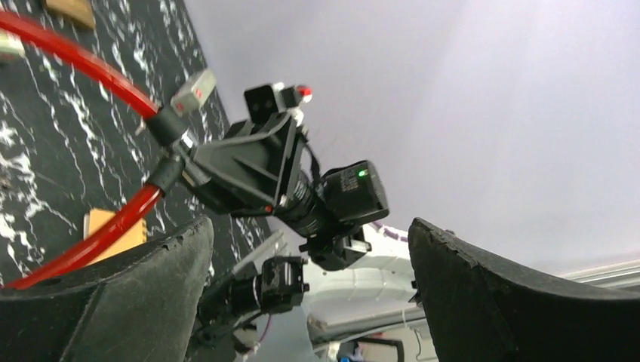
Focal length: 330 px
excess range of the spot at pixel <99, 243> relative to the spot at pixel <415, 237> - 5.0 cm
distance from the spot at pixel <82, 258> to the spot at pixel <583, 247> - 88.5 cm
viewer distance to the spot at pixel <583, 247> - 69.6 cm
